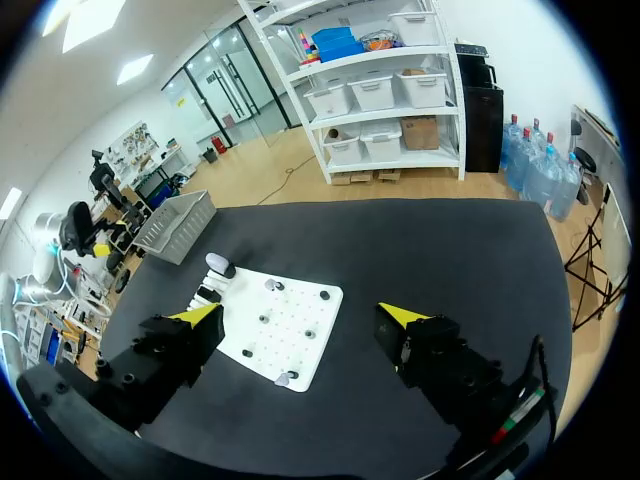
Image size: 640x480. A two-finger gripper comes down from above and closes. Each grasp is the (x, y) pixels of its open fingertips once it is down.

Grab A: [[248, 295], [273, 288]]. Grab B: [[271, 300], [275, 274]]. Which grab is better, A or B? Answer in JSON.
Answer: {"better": "B", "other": "finger_hits_object"}

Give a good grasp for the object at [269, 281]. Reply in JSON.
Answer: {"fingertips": [[271, 301], [278, 272]]}

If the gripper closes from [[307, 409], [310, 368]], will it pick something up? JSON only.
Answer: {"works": false, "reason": "misses"}

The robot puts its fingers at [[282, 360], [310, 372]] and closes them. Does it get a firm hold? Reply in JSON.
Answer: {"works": false, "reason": "misses"}

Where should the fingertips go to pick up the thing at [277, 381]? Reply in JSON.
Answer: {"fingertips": [[275, 375], [304, 387]]}

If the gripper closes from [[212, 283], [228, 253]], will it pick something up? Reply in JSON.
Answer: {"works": true}

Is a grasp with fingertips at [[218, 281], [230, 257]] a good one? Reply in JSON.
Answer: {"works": true}

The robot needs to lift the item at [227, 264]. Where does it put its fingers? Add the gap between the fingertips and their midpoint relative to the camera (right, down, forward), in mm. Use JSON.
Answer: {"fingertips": [[217, 279], [227, 257]], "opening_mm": 50, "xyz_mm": [-162, 67, 380]}

